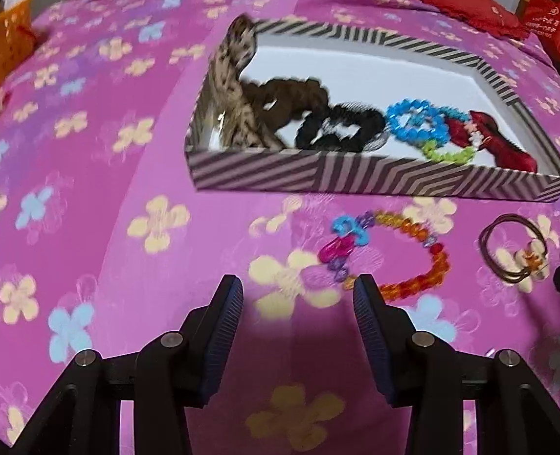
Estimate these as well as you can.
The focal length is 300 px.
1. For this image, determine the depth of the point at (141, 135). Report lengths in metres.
0.223 m or so.
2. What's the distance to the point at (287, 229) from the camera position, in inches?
The camera is 7.1 in from the point at (287, 229).
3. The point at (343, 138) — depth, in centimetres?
Depth: 20.3 cm.
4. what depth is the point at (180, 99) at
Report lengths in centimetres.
About 25.0 cm.
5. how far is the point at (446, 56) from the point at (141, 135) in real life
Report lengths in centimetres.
They're about 36.7 cm apart.
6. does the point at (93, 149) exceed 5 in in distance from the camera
yes
